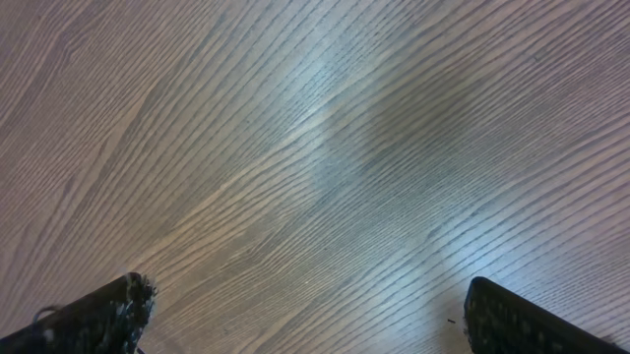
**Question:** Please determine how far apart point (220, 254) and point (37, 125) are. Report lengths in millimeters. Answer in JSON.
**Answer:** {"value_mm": 252}

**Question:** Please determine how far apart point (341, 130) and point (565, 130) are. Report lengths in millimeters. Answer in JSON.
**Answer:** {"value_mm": 192}

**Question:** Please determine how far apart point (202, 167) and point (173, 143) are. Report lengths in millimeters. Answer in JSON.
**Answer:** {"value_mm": 39}

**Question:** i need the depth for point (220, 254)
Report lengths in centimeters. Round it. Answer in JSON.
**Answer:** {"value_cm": 36}

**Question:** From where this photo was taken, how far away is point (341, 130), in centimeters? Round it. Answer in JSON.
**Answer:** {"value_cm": 30}

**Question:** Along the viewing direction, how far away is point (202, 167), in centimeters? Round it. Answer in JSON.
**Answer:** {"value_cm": 34}

